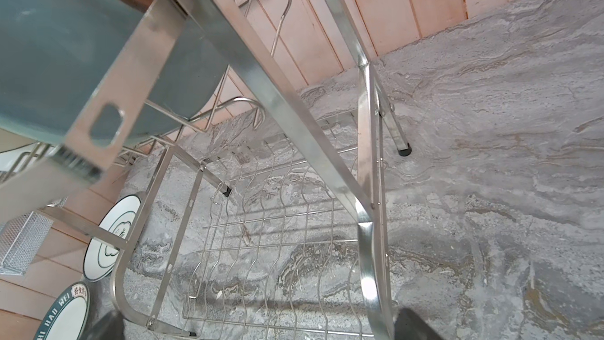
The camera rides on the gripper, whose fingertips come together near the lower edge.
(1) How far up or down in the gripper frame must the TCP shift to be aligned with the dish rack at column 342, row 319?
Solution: 211 mm down
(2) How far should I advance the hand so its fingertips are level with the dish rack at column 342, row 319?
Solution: 155 mm
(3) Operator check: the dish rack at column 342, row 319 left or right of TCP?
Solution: right
